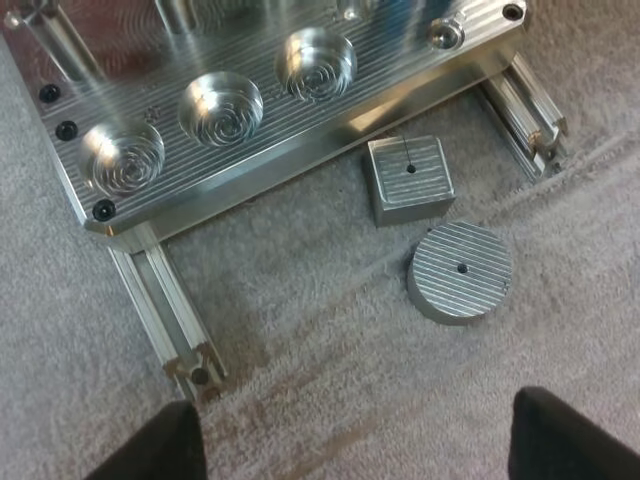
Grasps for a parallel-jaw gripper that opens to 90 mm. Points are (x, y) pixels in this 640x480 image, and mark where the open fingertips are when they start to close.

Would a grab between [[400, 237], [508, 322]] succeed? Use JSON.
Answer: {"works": true}

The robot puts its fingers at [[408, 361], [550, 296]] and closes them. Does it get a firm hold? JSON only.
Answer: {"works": false, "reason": "slips"}

